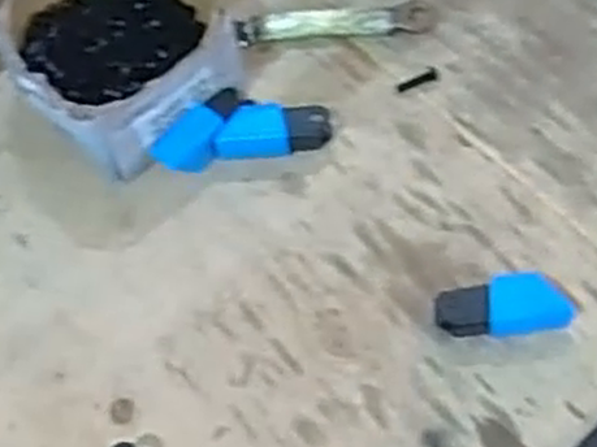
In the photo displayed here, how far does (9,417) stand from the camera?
0.69 metres

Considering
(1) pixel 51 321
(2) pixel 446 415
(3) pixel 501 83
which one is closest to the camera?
(2) pixel 446 415

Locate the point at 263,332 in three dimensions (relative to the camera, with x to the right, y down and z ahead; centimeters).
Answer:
(-2.4, 7.5, 69.4)

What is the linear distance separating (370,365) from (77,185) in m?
0.27

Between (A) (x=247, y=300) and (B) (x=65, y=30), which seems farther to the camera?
(B) (x=65, y=30)

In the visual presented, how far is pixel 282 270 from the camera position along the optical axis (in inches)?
28.25

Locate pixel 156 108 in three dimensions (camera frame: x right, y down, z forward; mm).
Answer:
(-104, -85, 730)

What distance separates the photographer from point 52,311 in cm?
72.1

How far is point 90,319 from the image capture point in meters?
0.71

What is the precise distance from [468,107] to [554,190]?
0.324 feet

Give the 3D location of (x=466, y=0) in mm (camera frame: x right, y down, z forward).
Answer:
(145, -192, 838)

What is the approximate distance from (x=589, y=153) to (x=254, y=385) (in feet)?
1.01

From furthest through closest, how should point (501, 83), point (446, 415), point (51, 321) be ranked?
point (501, 83)
point (51, 321)
point (446, 415)

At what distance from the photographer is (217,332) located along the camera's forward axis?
0.69 metres

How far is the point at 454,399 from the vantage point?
2.149ft

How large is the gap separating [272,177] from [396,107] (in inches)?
4.50

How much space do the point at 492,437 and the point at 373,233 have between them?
0.17 meters

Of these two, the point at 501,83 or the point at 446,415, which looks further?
the point at 501,83

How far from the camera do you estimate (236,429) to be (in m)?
0.66

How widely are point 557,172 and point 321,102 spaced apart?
193 mm

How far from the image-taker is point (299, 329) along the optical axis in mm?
693

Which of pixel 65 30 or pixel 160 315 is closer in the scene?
pixel 160 315

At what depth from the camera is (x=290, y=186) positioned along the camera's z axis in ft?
2.48
